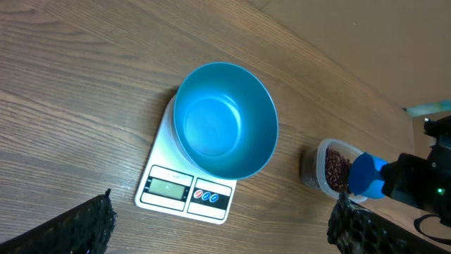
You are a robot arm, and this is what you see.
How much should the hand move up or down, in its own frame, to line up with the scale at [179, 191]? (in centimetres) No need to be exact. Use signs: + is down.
17

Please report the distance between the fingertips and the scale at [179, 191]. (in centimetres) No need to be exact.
27

